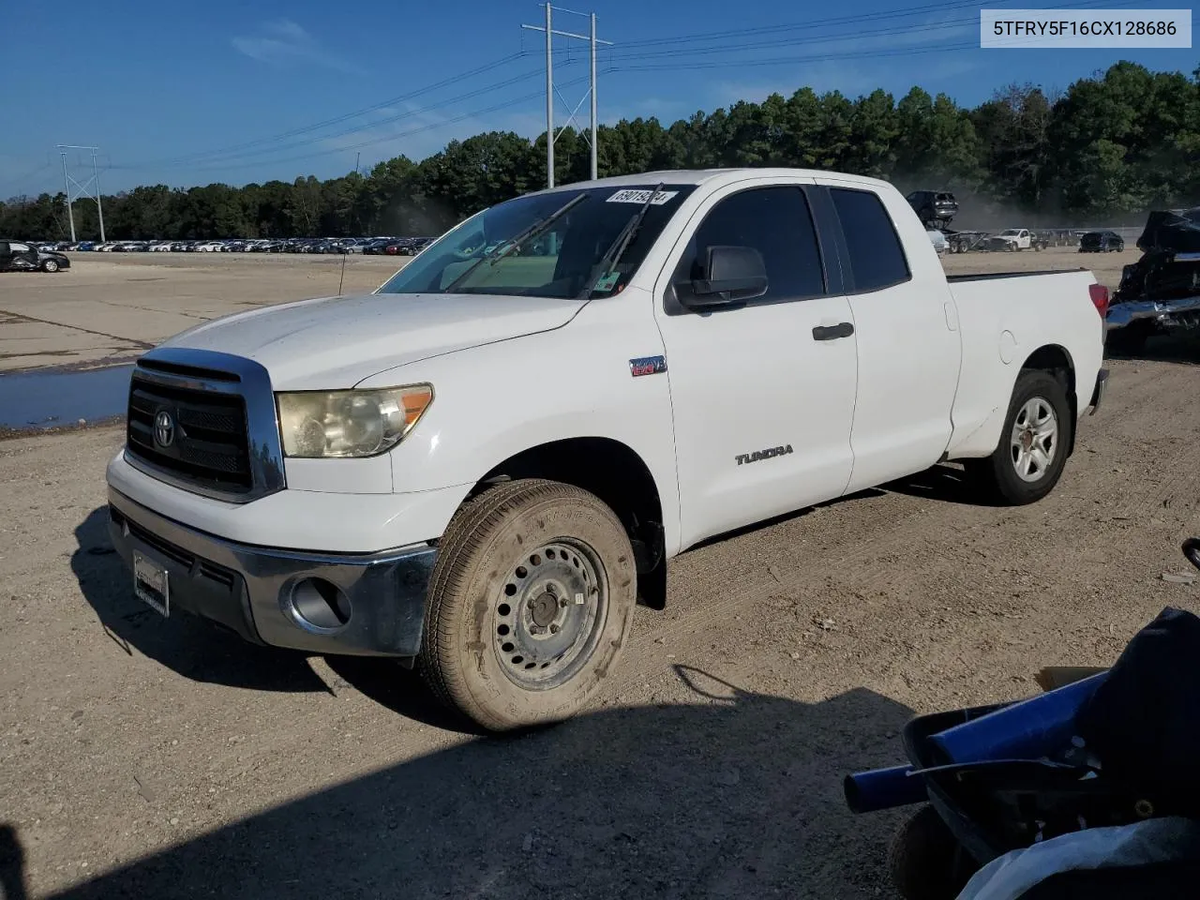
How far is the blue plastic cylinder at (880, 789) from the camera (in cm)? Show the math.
Edges: (844, 796), (924, 782)
True size ~ 16.8 cm
Size in the image = sqrt((924 - 844)**2 + (796 - 782)**2) = 81 px
Focal length ~ 980 px
Distance = focal length * true size / size in the image = 980 * 16.8 / 81 = 203.3 cm
